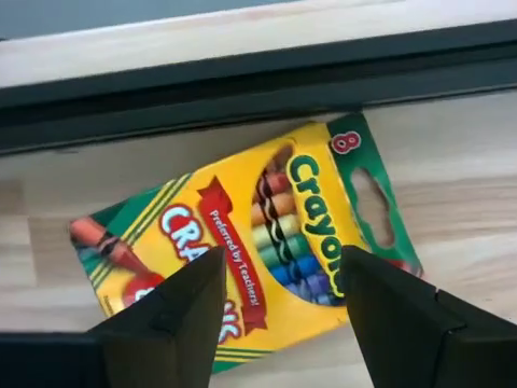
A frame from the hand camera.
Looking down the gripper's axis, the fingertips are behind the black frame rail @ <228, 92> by 3 cm.
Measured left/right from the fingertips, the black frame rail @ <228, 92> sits 2 cm to the left.
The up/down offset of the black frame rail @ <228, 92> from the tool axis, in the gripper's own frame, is 5 cm up.
